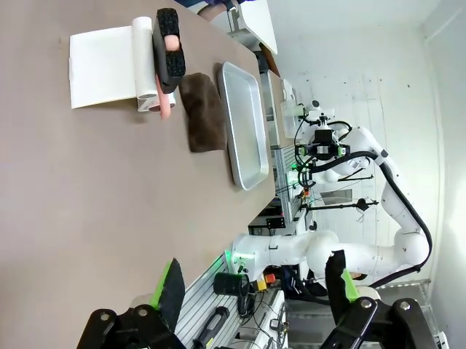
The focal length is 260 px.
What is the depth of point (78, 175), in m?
0.286
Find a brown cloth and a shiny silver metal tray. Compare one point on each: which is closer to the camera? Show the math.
Brown cloth: at (201, 99), depth ≈ 52.5 cm
Shiny silver metal tray: at (240, 92), depth ≈ 82.6 cm
Comparison: 52.5 < 82.6
Closer to the camera: brown cloth
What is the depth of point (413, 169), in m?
3.229
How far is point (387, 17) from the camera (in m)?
2.698
